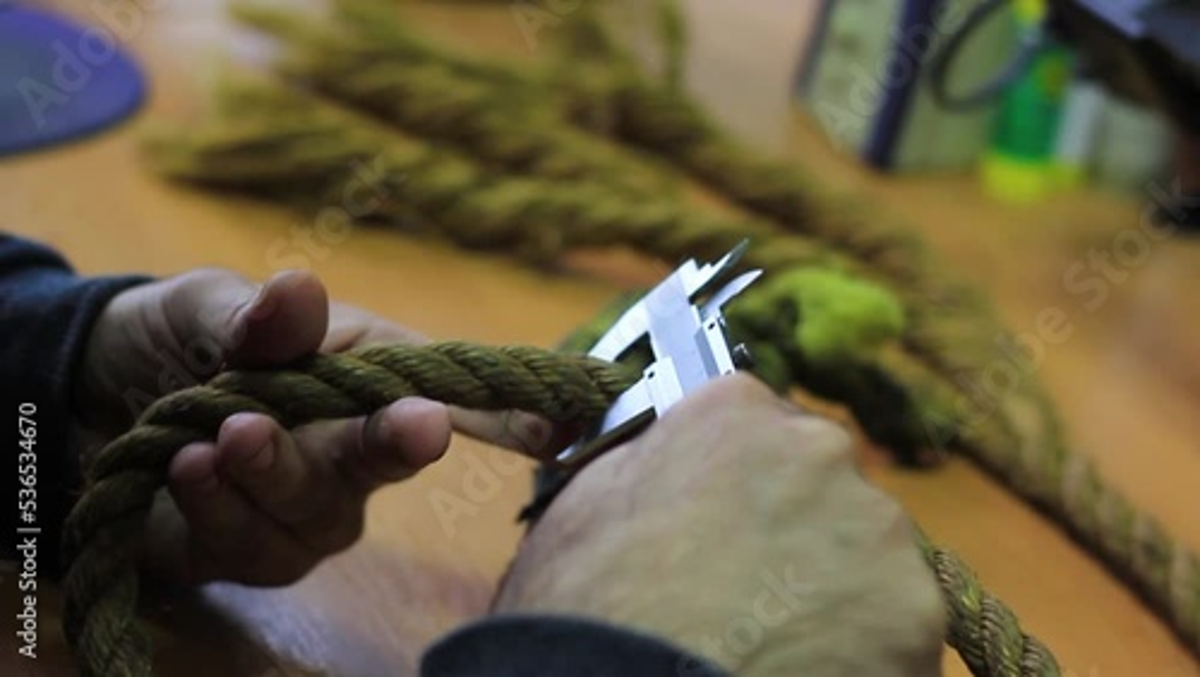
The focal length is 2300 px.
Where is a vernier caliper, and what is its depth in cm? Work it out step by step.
Location: (670, 349)
Endpoints: (574, 464), (747, 243)
Size in pixels = √((747 − 574)² + (464 − 243)²) = 281 px
Real size ≈ 7.8 cm
Depth = focal length × real size / size in pixels = 2300 × 7.8 / 281 = 63.8 cm
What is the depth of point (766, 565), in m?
0.591
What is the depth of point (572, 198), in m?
0.928
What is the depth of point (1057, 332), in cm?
93.8
